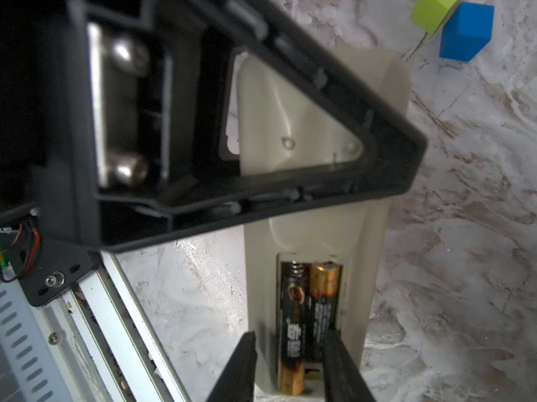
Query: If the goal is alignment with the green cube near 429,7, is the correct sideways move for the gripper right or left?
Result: right
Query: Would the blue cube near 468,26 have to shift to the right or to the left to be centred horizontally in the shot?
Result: left
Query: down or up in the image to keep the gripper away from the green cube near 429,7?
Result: down
